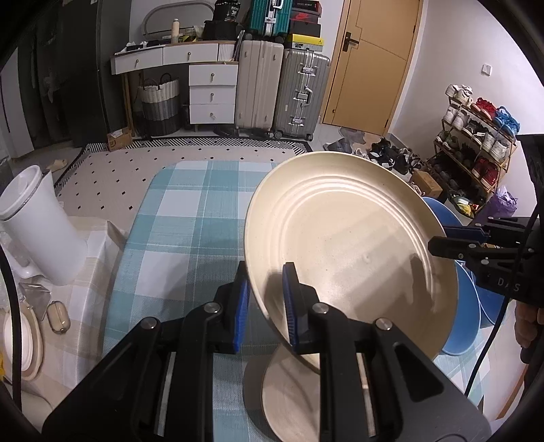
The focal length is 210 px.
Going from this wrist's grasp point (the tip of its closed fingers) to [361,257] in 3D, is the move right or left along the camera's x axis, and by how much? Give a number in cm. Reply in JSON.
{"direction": "right", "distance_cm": 8.4}

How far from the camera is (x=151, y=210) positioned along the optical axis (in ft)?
1.34

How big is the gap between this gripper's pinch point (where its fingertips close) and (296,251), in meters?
0.03

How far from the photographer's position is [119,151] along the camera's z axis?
1.53m

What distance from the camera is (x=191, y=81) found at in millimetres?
1421

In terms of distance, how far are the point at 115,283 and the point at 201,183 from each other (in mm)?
308

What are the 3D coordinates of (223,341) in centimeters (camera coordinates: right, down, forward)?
(-1.6, 4.8, 6.5)

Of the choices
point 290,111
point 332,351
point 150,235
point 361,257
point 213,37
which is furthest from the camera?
point 290,111

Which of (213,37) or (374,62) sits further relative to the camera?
(374,62)

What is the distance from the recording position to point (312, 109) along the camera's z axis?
1.71m

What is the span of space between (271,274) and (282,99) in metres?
1.83

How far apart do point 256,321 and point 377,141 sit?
9.441 feet

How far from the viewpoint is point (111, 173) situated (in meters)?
1.31

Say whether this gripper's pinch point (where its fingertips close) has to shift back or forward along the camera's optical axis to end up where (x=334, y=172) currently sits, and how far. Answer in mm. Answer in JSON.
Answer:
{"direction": "forward", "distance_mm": 64}

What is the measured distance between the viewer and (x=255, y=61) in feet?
4.45

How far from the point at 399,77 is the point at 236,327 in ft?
10.31

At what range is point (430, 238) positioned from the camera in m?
0.17

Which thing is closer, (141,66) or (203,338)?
(203,338)

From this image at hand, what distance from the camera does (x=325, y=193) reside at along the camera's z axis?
18.5 centimetres

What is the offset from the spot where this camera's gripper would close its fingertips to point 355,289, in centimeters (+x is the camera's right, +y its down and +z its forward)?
(7.3, 2.8, 1.9)

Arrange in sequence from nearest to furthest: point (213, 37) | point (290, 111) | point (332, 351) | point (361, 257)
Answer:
point (332, 351) → point (361, 257) → point (213, 37) → point (290, 111)

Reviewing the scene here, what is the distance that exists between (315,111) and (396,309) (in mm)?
1920

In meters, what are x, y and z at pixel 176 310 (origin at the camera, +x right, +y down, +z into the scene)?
(-0.138, 0.152, 0.273)

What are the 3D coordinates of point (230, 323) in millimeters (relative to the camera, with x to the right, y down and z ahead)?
(-14, 44, 73)

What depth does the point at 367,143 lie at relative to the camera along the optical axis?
227.9cm

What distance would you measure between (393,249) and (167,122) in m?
2.05

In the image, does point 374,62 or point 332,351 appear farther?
point 374,62
